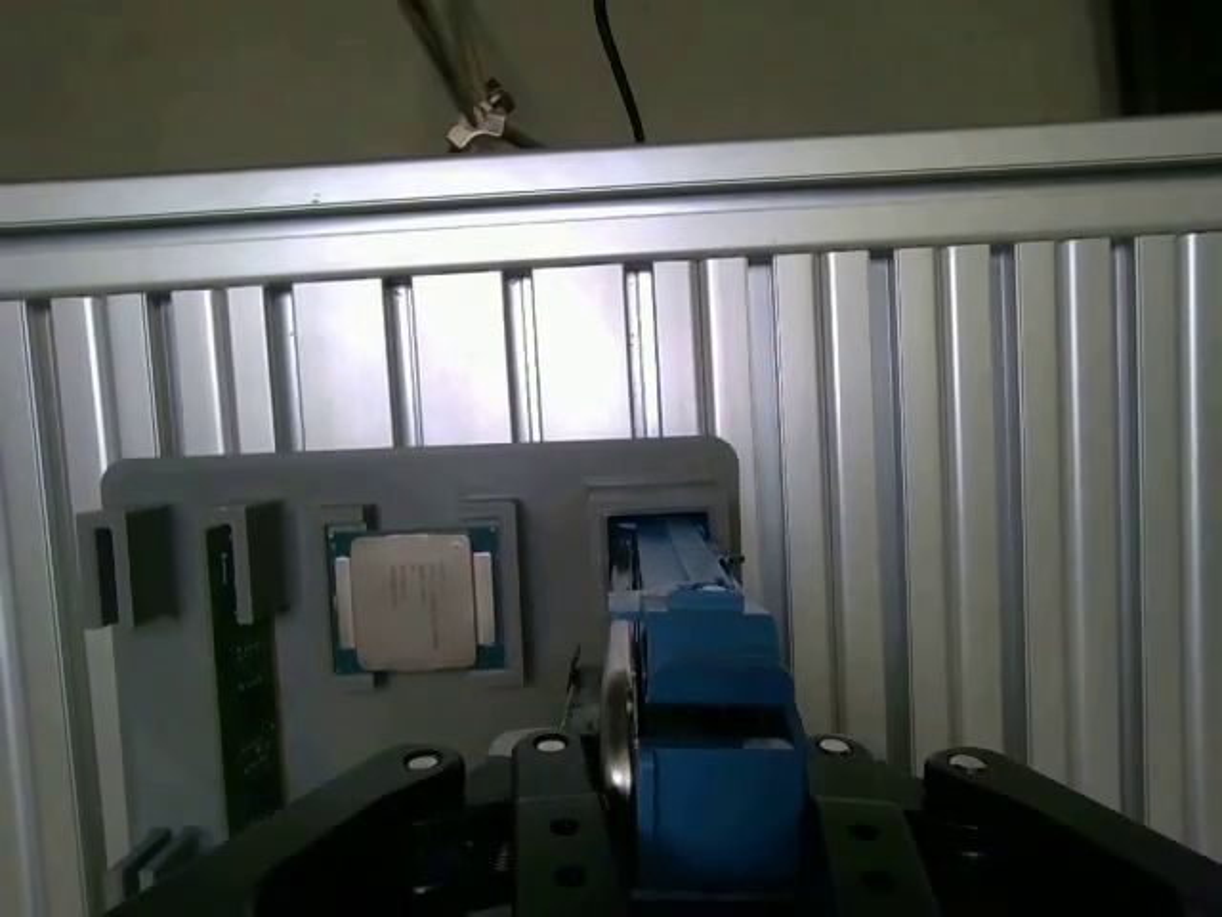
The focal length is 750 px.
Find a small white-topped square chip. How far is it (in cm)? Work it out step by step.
Position in the image: (413, 591)
Edges: (409, 535), (417, 671)
Apparent size = √((417 - 409)² + (671 - 535)²) = 136 px
True size ≈ 4.2 cm
Distance from the camera = focal length × true size / apparent size = 750 × 4.2 / 136 = 23.2 cm
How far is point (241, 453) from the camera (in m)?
0.247
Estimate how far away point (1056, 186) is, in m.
0.247
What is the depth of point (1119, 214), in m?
0.245
